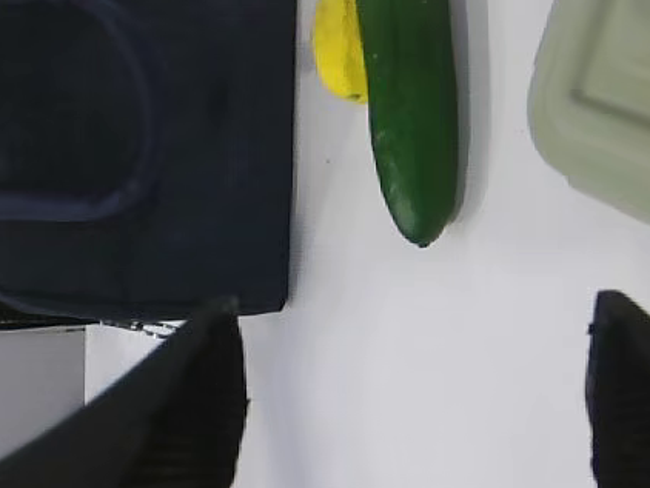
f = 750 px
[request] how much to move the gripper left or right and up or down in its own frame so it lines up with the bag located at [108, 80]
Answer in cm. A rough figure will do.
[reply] Left: 15 cm and down: 4 cm
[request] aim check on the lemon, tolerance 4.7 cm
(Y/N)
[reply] Y
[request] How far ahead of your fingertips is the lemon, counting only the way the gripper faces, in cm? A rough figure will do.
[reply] Approximately 27 cm
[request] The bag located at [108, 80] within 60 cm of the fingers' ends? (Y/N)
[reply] Y
